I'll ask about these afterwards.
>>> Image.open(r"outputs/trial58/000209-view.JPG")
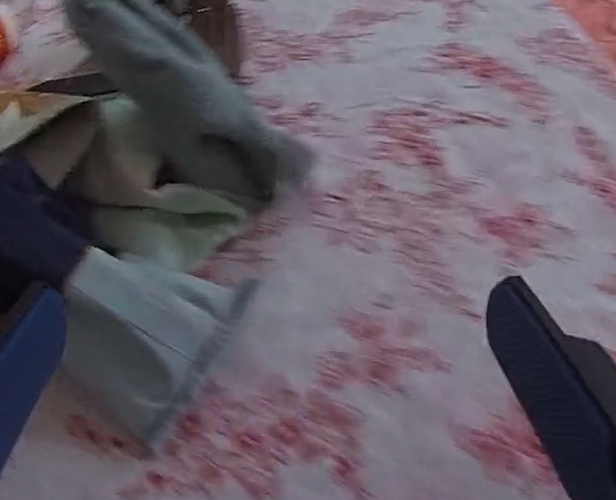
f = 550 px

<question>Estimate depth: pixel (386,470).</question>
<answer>15.0 centimetres or so.</answer>
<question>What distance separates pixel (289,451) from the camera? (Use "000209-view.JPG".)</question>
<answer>I'd say 15.7 centimetres.</answer>
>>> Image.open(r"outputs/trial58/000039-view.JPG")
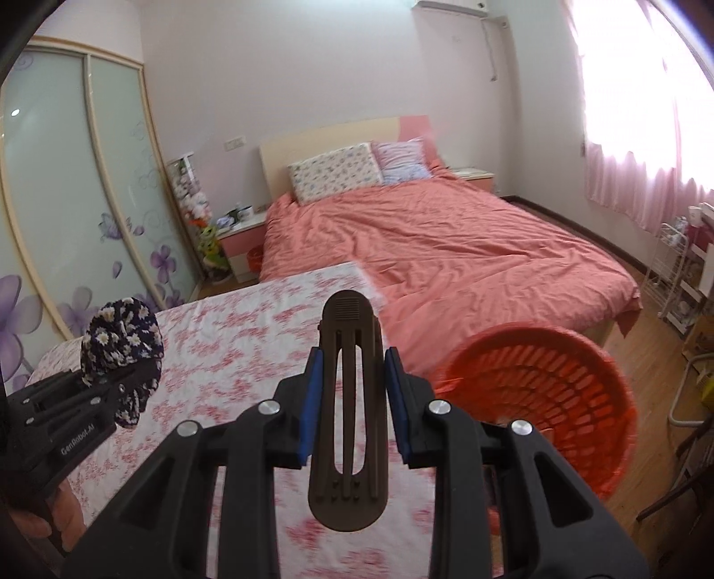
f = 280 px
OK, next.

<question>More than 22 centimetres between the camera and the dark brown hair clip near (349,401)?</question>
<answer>Nope.</answer>
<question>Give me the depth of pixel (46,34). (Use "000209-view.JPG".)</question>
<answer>The camera is 32.5 centimetres from pixel (46,34).</answer>
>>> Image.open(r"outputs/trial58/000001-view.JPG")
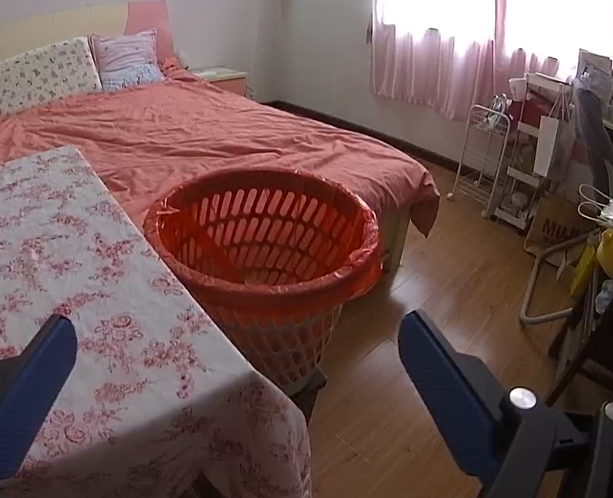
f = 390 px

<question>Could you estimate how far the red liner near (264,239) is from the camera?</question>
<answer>62.9 centimetres from the camera.</answer>
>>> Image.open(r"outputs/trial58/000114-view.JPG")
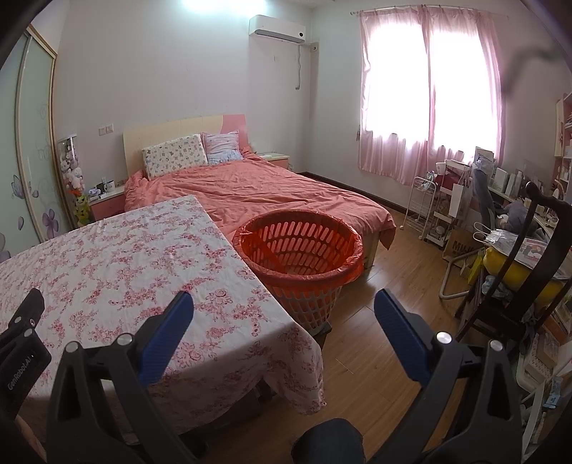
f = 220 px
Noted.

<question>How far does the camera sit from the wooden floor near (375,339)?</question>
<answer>I'd estimate 98.5 centimetres.</answer>
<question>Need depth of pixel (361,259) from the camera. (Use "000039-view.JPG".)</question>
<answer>Roughly 110.9 centimetres.</answer>
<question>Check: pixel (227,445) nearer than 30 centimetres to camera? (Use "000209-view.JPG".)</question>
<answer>Yep.</answer>
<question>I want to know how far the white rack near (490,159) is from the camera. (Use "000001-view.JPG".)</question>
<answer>Roughly 225.5 centimetres.</answer>
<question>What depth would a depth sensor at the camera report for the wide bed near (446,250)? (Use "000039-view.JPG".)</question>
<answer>About 106.9 centimetres from the camera.</answer>
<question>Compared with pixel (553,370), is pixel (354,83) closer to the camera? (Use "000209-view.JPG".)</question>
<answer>Nope.</answer>
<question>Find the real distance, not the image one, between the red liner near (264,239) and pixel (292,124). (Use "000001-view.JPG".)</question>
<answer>Somewhere around 106.9 centimetres.</answer>
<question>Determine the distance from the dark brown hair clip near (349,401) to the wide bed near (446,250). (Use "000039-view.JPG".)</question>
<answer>Approximately 105.6 centimetres.</answer>
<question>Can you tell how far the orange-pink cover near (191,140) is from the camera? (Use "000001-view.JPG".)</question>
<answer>It's about 138.6 centimetres away.</answer>
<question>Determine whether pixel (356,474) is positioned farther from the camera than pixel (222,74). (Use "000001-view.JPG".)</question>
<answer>Nope.</answer>
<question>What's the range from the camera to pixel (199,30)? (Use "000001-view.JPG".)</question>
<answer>253.2 centimetres from the camera.</answer>
